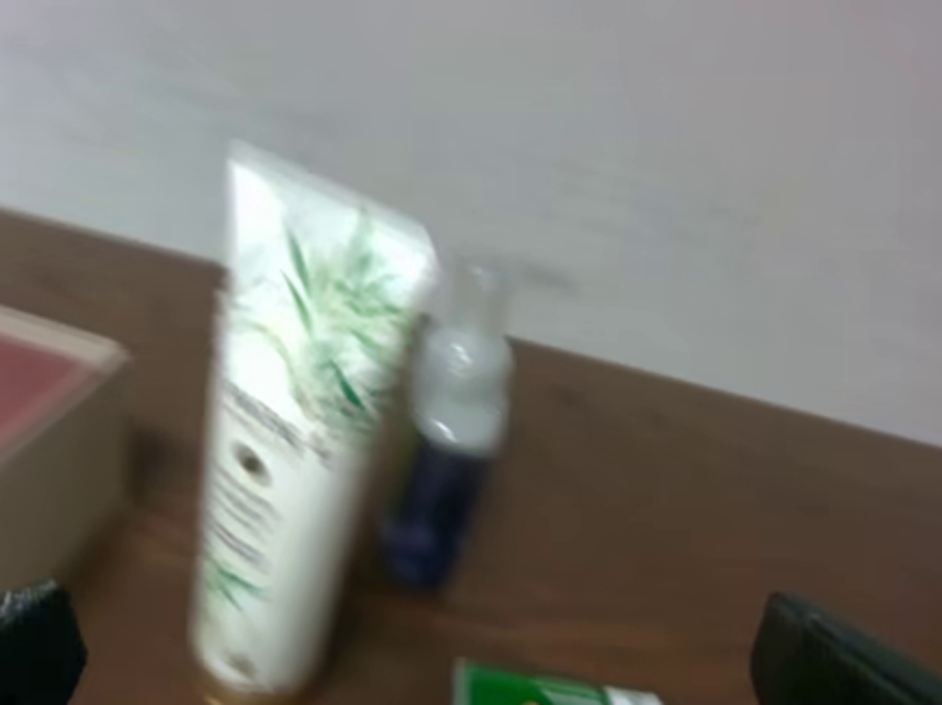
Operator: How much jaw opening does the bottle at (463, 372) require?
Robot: 4.1 cm
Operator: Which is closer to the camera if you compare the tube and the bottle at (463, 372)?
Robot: the tube
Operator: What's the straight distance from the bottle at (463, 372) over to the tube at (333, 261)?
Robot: 13.0 cm
